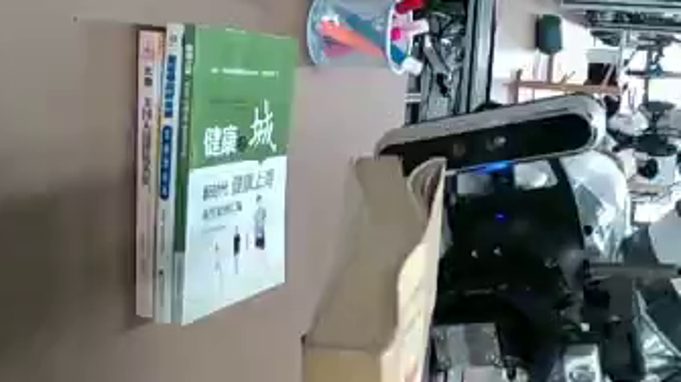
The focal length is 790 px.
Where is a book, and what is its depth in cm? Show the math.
Position in the image: (238, 76)
Endpoints: (222, 306), (243, 31)
Span in pixels = √((243 - 222)² + (306 - 31)²) = 276 px
Physical span ≈ 23.6 cm
Depth = focal length × physical span / span in pixels = 790 × 23.6 / 276 = 67.6 cm
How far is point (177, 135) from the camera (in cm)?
60.6
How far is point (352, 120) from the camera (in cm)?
105.0
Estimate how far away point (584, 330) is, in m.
0.39
